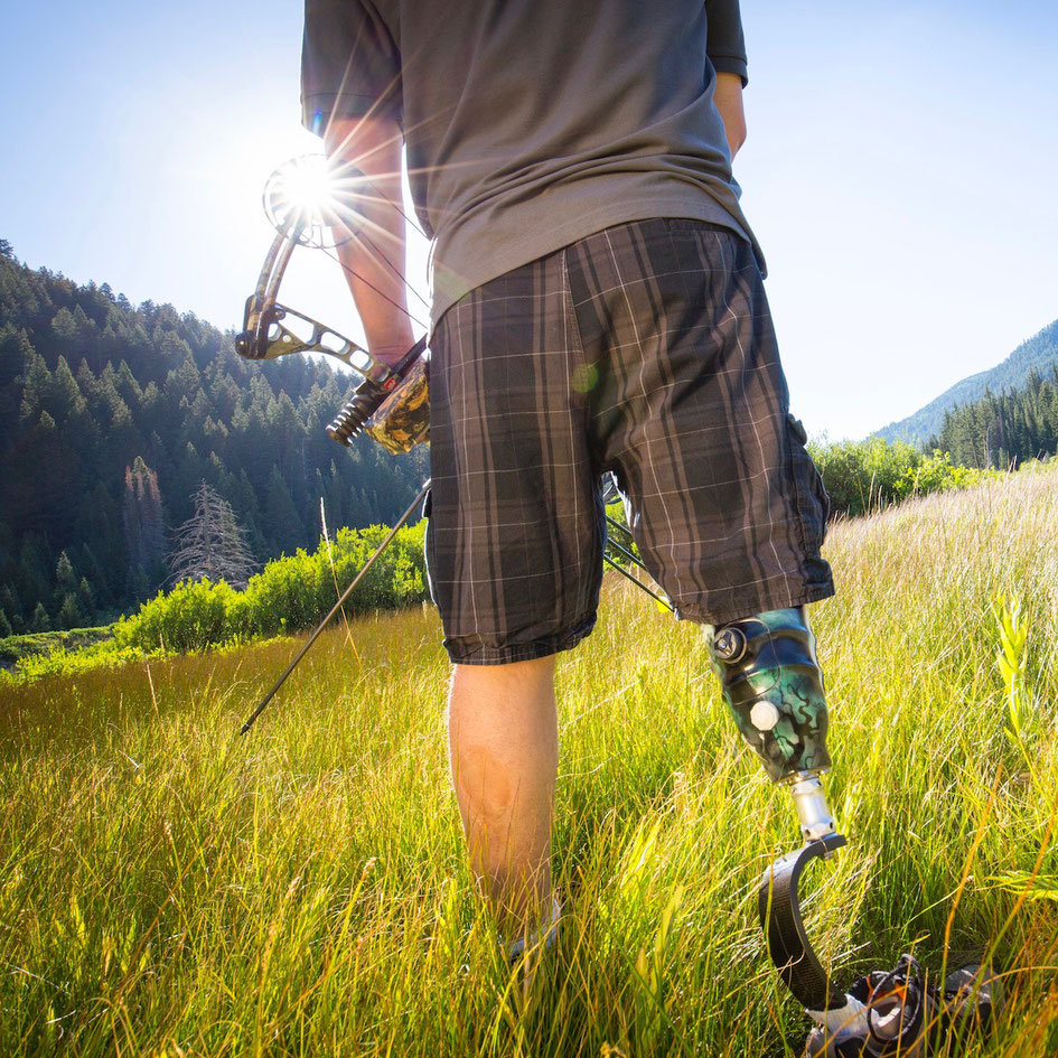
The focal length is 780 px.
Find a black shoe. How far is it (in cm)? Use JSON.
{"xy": [906, 1013], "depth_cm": 70.2}
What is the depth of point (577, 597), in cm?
89.0
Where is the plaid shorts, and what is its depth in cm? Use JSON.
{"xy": [625, 411], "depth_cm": 87.4}
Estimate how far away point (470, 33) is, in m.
0.940
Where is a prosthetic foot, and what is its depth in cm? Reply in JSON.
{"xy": [799, 761], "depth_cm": 78.3}
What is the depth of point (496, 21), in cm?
92.2
